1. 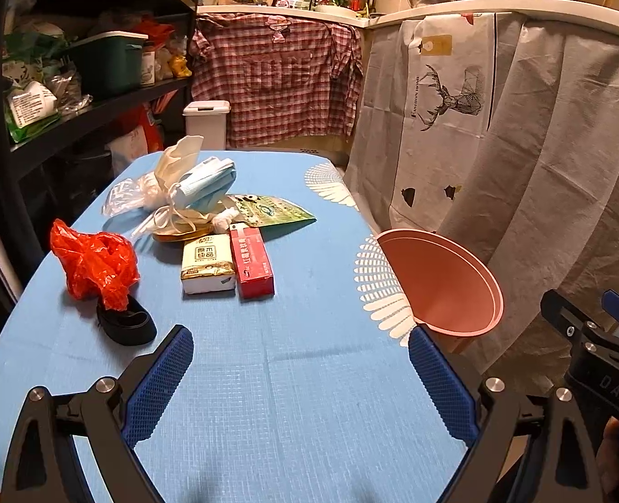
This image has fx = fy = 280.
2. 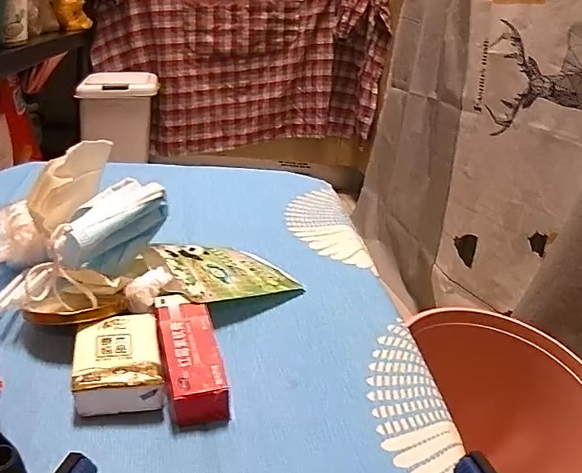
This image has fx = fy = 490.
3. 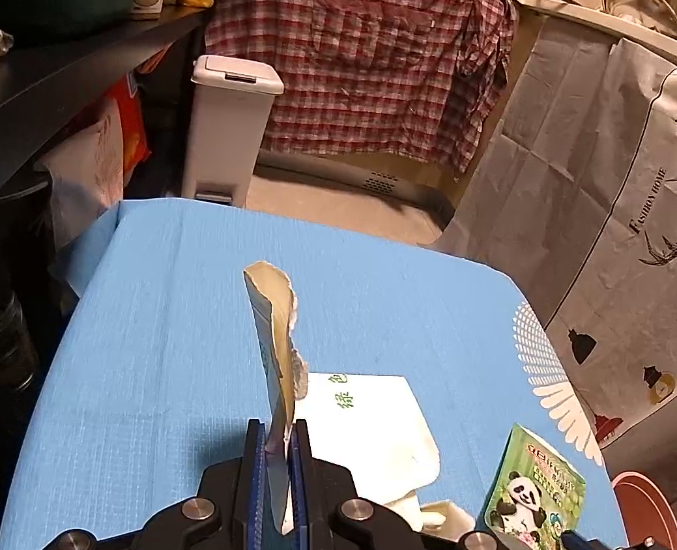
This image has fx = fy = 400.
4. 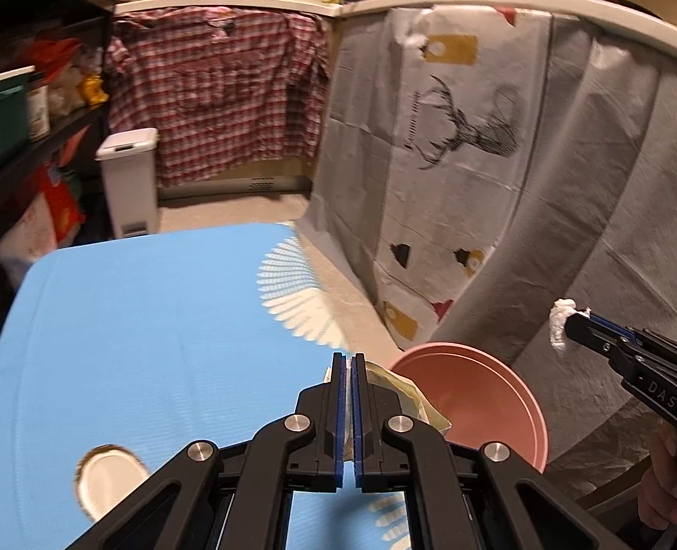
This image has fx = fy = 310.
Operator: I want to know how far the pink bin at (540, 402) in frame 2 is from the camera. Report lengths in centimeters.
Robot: 48.0
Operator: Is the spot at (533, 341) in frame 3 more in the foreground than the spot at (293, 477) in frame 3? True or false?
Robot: false
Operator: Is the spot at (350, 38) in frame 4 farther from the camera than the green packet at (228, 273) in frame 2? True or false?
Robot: true
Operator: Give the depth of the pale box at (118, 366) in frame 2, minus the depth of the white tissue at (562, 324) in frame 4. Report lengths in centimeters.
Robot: 9.1
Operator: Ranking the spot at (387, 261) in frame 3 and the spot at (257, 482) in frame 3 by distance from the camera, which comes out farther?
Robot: spot at (387, 261) in frame 3
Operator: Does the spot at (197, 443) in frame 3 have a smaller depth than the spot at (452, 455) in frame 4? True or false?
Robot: false
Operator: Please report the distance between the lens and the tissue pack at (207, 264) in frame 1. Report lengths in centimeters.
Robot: 26.7
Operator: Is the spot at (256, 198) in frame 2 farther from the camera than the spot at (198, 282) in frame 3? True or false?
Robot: true
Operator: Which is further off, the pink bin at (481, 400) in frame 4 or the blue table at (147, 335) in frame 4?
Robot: pink bin
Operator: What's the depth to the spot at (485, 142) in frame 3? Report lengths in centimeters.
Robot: 108.7
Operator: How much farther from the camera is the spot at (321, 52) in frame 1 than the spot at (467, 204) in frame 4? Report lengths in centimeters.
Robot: 56.5
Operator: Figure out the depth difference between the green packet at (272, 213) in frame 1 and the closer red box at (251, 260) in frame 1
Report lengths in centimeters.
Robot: 8.8
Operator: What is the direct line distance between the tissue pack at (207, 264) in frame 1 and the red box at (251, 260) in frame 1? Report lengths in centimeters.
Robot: 4.6
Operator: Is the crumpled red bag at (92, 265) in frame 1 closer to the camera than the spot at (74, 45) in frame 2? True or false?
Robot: true
